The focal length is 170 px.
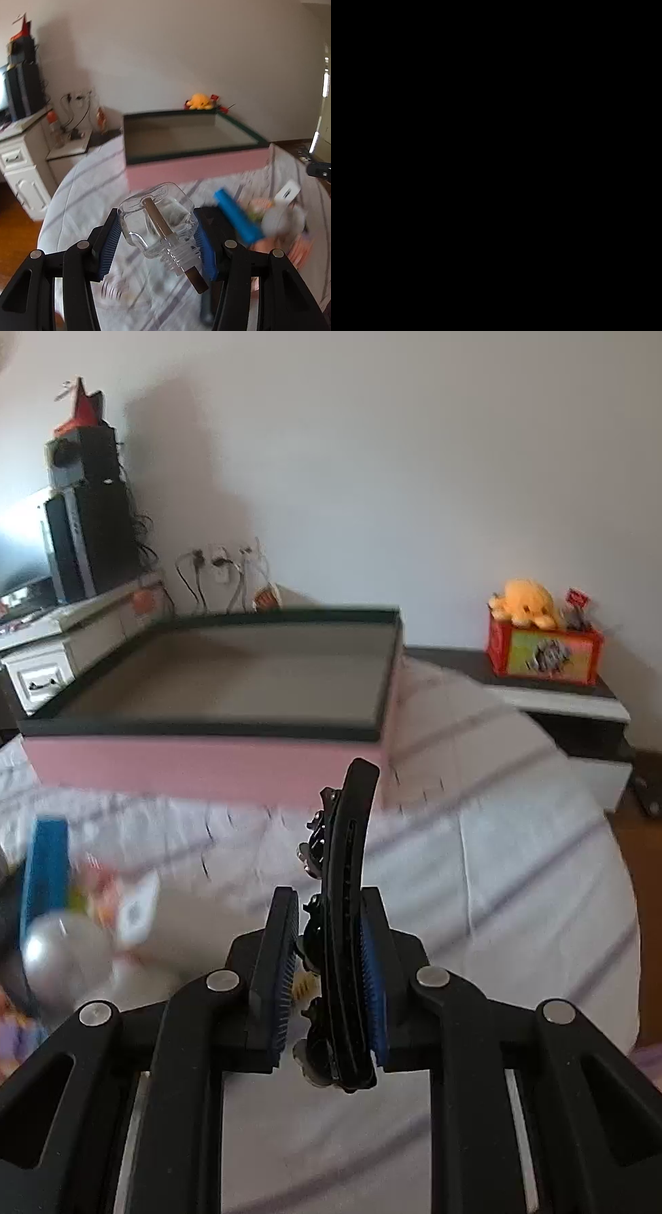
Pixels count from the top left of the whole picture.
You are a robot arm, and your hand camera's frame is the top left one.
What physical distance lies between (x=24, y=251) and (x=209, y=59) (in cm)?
208.1

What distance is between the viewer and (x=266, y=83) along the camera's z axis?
1.454 m

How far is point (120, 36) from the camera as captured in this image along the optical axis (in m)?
0.946

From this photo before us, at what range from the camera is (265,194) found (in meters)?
0.244

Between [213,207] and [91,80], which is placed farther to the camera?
[91,80]

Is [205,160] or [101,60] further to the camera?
[101,60]

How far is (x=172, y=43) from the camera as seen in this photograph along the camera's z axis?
42.23 inches

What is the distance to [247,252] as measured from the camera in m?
0.066

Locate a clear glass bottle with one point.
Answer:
[158,229]

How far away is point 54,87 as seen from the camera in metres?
0.996

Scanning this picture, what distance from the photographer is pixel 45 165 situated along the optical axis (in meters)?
0.889

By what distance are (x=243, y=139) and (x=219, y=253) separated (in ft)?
1.155

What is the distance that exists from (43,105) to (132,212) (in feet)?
4.259

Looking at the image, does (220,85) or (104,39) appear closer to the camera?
(104,39)

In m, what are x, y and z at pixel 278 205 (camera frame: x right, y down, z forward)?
(0.138, 0.048, 0.167)

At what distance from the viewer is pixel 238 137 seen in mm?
386

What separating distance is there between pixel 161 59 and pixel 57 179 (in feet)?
3.923

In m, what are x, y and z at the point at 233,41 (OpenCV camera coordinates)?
(0.655, -1.151, 1.150)
